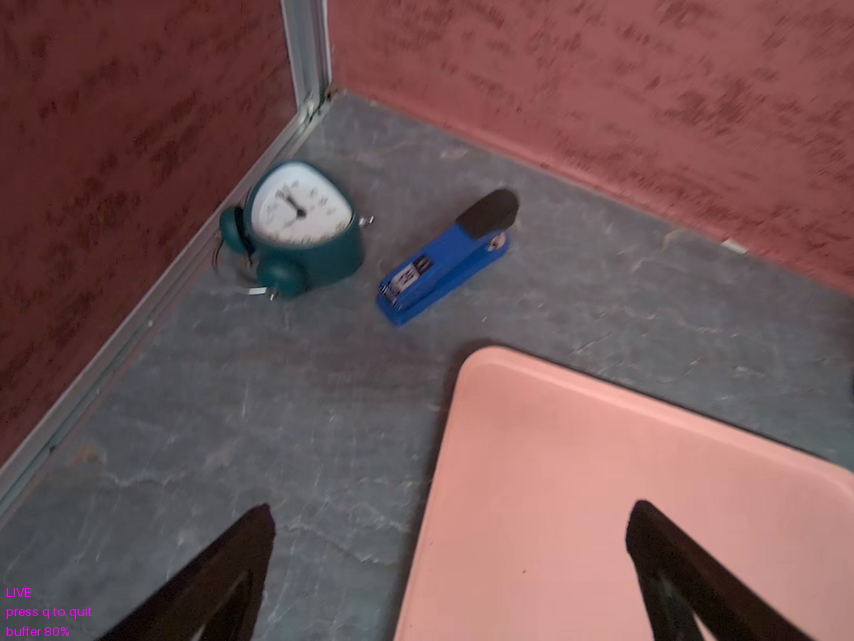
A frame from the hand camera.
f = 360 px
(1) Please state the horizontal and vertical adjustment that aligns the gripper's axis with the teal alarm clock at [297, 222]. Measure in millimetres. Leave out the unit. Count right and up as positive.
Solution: (-113, +25)
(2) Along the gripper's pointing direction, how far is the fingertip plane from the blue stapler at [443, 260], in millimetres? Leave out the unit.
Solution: 223
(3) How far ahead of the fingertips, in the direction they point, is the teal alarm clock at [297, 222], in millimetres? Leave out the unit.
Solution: 217
